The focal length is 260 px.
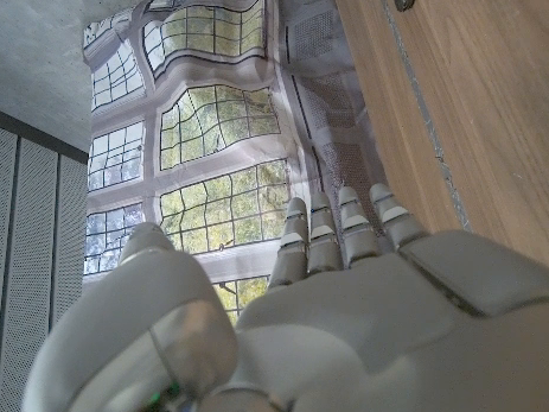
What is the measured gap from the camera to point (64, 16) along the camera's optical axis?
94.5 centimetres

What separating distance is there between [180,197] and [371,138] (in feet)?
1.568

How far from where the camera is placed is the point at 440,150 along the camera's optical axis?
315 millimetres

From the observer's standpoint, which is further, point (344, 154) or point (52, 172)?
point (52, 172)

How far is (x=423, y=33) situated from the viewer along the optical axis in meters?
0.298

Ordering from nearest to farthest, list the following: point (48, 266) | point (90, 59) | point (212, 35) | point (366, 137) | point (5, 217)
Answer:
point (366, 137)
point (212, 35)
point (90, 59)
point (5, 217)
point (48, 266)

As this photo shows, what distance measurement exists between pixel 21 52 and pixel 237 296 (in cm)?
123.8

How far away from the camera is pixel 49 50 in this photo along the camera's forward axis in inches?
41.02

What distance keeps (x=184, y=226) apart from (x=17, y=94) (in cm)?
119.7

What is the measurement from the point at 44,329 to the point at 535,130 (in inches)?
70.03

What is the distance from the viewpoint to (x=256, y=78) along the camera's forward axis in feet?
2.336

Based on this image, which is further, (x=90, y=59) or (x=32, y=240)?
(x=32, y=240)

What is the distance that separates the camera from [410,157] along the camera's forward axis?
1.369ft

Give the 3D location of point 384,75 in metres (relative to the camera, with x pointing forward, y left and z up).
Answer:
(0.457, -0.191, 0.207)

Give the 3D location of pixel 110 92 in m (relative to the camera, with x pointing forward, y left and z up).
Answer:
(0.868, 0.528, 0.338)

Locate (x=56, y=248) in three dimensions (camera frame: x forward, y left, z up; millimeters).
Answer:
(1397, 1143, -207)

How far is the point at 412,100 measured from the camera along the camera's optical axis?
36.8 centimetres

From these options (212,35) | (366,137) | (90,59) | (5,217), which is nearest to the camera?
(366,137)

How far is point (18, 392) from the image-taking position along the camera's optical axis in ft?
3.686

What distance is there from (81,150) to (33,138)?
0.842 ft

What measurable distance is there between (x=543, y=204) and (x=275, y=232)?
0.412 meters

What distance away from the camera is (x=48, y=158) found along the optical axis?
145.0 centimetres

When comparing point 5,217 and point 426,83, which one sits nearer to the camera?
point 426,83
